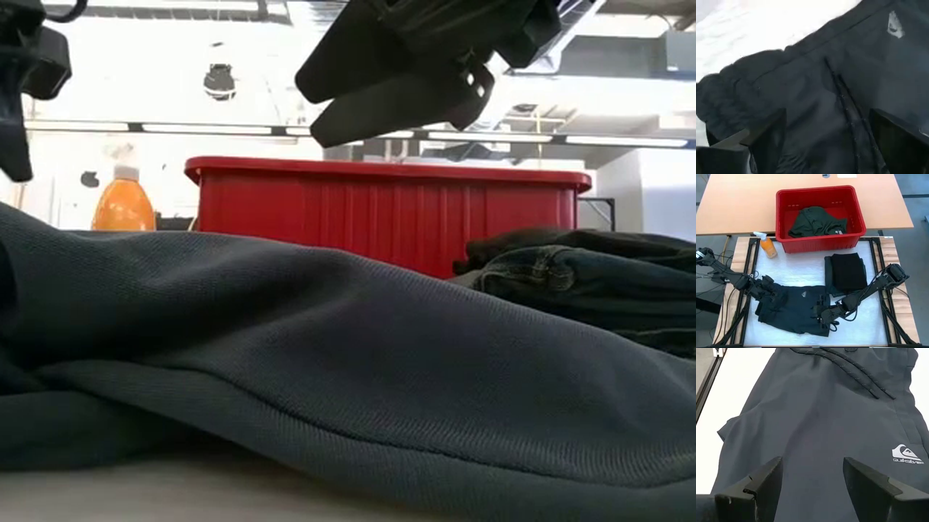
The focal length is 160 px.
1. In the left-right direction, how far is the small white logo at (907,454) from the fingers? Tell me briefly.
13.8 centimeters to the right, approximately.
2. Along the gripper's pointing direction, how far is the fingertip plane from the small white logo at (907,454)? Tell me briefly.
Something like 9.5 centimeters.
